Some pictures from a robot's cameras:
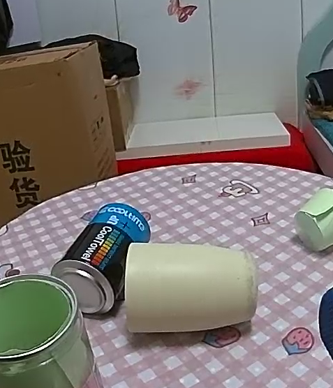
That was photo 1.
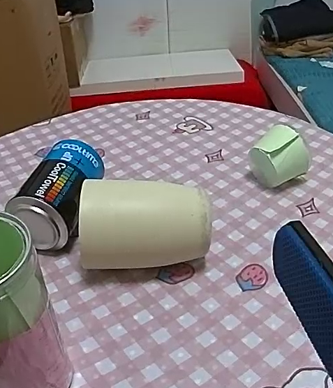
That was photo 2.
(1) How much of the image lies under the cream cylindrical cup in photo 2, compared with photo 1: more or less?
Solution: More.
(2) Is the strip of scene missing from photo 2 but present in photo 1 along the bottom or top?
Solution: Top.
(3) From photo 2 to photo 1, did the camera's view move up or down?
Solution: Up.
